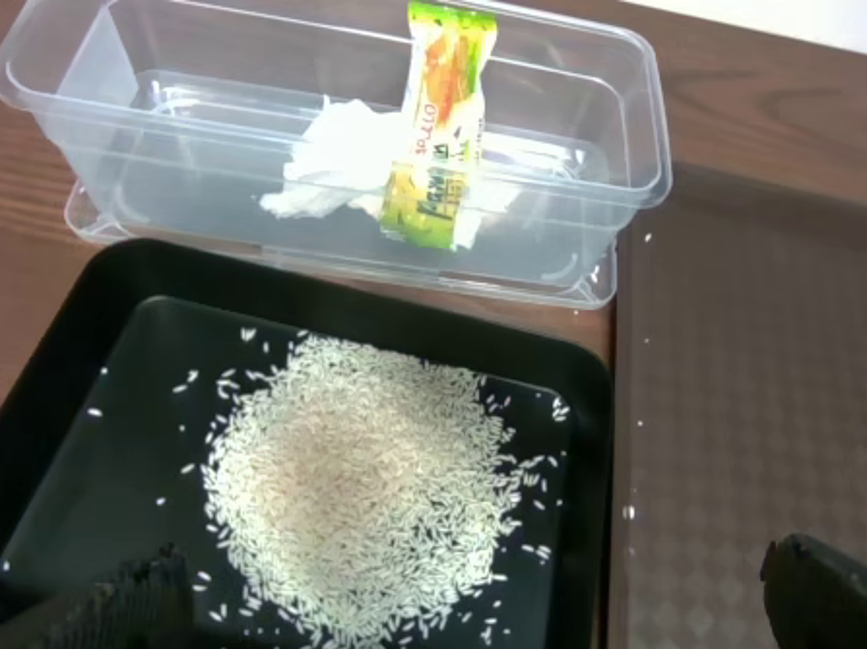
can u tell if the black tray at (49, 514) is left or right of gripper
Relative to my fingers, the black tray at (49, 514) is on my left.
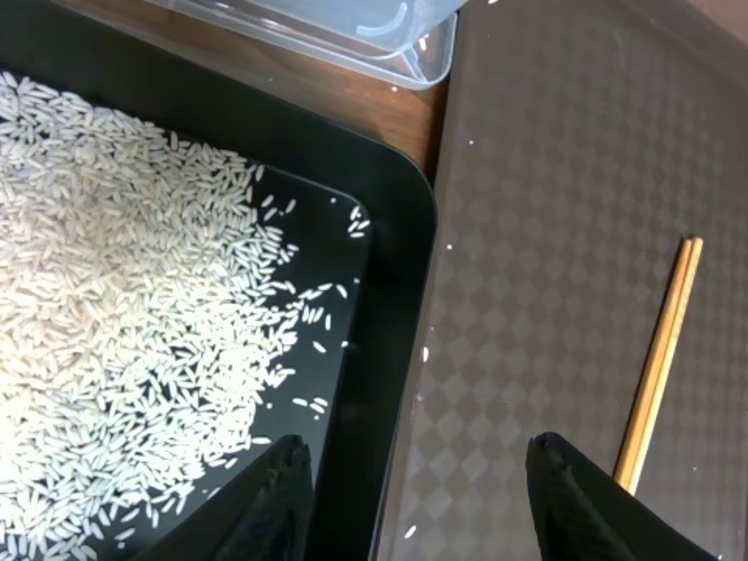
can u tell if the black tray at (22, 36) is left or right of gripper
Relative to my fingers, the black tray at (22, 36) is on my left.
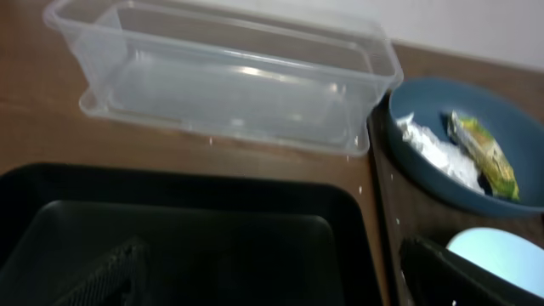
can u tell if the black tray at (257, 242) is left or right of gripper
Relative to my fingers, the black tray at (257, 242) is on my left.
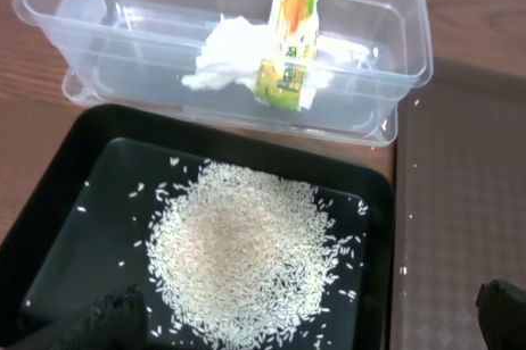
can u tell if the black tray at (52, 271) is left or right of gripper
Relative to my fingers, the black tray at (52, 271) is on my left.
